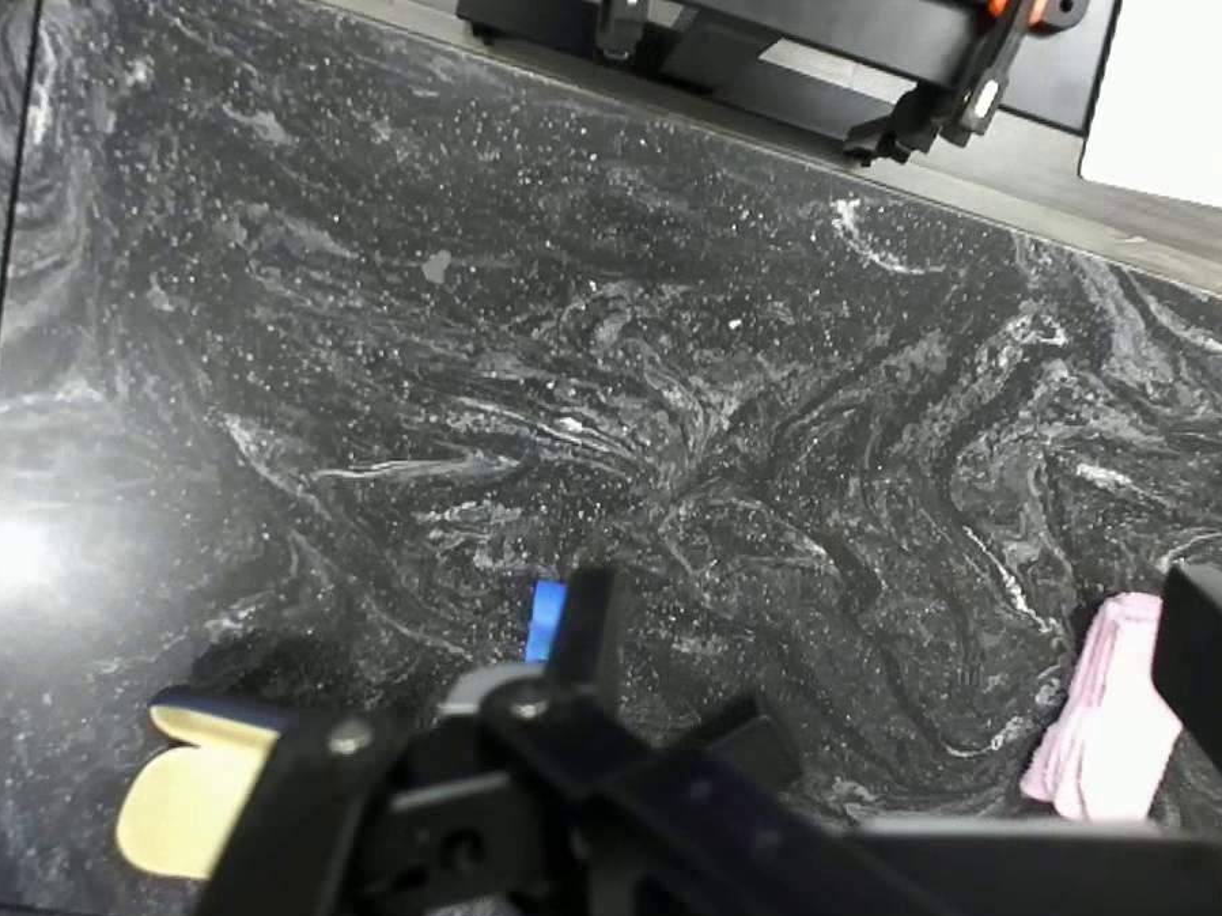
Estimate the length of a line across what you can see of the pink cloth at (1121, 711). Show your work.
Real size ~ 6.8 cm
Edges: (1070, 689), (1176, 736)
Size in pixels = sqrt((1176 - 1070)**2 + (736 - 689)**2) = 116 px
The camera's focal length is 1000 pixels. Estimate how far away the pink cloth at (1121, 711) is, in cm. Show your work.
Depth = focal length * real size / size in pixels = 1000 * 6.8 / 116 = 58.6 cm
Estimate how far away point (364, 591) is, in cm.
53.1
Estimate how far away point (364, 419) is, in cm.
50.8
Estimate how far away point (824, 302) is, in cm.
52.4
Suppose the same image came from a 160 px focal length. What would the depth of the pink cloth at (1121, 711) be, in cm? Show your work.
Depth = focal length * real size / size in pixels = 160 * 6.8 / 116 = 9.4 cm
